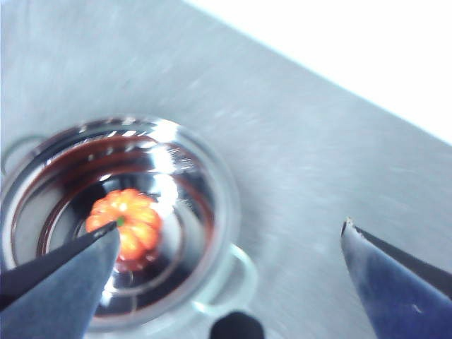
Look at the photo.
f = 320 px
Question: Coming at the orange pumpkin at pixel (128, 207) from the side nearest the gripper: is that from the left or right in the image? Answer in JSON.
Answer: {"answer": "right"}

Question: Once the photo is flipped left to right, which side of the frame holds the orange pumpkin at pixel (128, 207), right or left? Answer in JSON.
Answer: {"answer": "right"}

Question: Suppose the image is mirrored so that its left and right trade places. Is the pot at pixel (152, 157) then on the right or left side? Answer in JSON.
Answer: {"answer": "right"}

